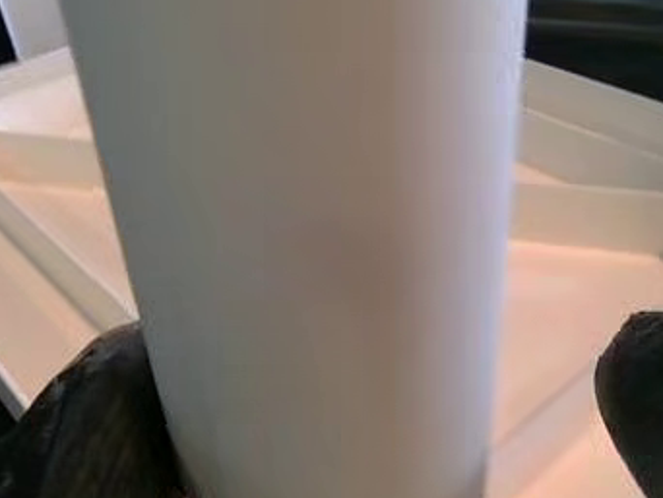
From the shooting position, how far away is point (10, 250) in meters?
0.36

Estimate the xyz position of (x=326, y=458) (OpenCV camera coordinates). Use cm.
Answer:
(0.0, 1.9, 7.1)

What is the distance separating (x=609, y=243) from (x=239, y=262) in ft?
0.95

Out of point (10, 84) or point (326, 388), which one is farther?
point (10, 84)

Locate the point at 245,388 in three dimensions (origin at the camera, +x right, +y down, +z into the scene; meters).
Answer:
(-0.007, 0.012, 0.068)

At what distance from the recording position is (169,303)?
0.221ft

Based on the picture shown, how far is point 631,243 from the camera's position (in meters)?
0.32

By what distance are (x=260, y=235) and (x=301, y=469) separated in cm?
2.4

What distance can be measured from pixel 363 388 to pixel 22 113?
1.430 ft

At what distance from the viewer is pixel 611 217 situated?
324 mm

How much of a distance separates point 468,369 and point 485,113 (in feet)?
0.08

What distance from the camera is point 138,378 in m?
0.08

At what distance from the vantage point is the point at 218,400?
0.07 meters

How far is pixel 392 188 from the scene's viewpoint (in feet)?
0.20

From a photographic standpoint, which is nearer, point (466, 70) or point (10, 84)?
point (466, 70)

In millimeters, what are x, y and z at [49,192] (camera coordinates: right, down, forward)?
(-146, -29, 417)

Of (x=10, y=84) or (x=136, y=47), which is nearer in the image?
(x=136, y=47)

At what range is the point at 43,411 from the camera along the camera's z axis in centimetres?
7.3

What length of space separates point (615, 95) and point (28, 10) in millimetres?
428

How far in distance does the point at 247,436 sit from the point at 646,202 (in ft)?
0.93

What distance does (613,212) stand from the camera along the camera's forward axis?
32.3 cm
